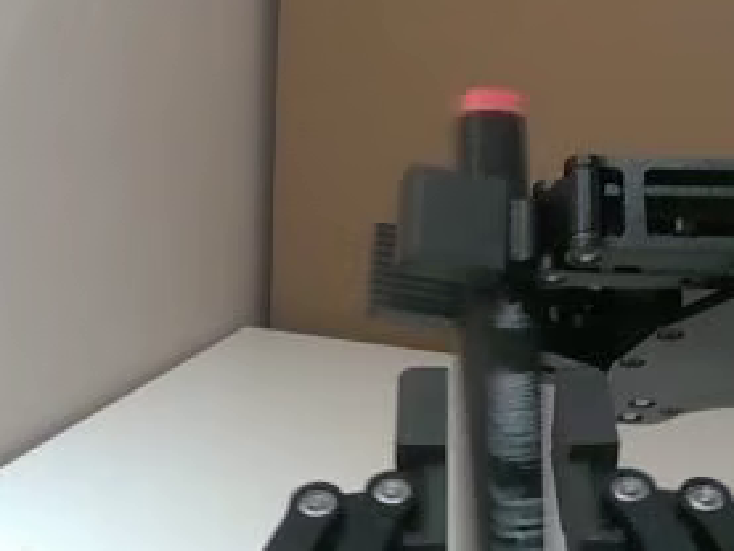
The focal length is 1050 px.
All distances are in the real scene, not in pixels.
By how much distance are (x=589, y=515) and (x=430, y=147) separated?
60.9 cm

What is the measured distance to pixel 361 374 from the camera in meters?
0.736

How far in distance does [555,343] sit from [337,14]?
1.900ft

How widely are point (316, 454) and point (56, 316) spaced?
16.7 centimetres

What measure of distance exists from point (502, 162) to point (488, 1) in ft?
1.793

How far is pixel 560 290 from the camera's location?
0.208 meters

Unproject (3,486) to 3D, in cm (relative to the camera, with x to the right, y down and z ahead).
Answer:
(-18.1, 10.4, 55.1)

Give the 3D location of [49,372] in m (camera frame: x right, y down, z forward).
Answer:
(-0.179, 0.054, 0.617)

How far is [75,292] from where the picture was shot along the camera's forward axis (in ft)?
2.055

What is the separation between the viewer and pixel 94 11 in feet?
1.970

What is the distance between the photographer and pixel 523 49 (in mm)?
708

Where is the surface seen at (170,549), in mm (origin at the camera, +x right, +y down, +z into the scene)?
(-87, 122, 490)

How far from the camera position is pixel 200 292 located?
0.767 metres

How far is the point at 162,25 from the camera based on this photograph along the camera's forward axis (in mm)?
667

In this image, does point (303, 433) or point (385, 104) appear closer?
point (303, 433)

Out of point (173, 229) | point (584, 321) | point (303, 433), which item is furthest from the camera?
point (173, 229)

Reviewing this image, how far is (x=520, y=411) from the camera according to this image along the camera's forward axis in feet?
0.602

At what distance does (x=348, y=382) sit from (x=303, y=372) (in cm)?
3.9

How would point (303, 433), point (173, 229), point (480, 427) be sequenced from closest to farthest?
point (480, 427)
point (303, 433)
point (173, 229)

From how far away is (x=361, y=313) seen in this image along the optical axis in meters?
0.805

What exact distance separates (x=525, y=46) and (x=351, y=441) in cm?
29.4

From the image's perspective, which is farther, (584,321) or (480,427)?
(584,321)

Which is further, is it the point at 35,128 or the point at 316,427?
the point at 316,427
